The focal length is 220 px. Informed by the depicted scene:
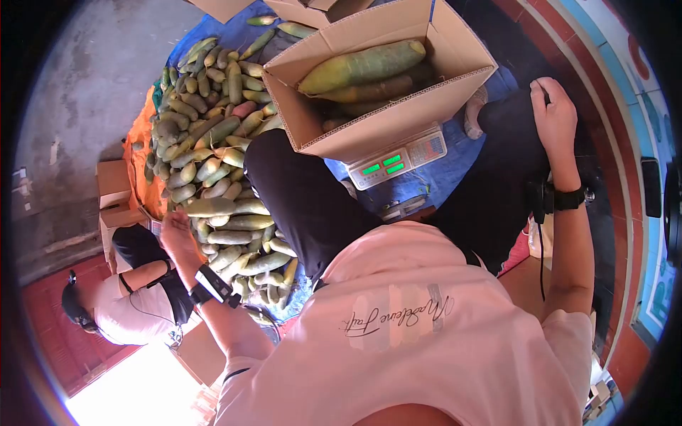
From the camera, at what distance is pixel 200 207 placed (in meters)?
0.452

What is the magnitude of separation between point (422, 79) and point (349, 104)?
0.193 m

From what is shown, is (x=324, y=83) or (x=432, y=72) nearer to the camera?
(x=324, y=83)

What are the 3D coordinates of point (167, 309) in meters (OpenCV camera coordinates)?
(-0.853, 0.460, 0.699)

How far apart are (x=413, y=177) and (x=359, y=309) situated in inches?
22.21

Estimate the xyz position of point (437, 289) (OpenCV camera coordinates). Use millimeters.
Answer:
(96, 82, 208)

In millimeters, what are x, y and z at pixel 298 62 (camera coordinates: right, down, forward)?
(-93, -289, 344)

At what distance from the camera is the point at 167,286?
712 mm

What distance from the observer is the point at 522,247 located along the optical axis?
0.680 m

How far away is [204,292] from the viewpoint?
1.012ft

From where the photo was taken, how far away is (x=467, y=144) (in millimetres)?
652

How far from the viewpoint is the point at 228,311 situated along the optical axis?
0.315 metres

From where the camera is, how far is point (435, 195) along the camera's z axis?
0.704 meters

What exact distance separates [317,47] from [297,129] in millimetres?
166

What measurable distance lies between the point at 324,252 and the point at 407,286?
0.226 meters

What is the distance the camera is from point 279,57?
0.970 ft

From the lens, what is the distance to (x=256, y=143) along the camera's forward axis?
15.96 inches

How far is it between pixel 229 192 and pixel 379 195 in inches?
21.62

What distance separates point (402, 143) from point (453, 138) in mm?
214
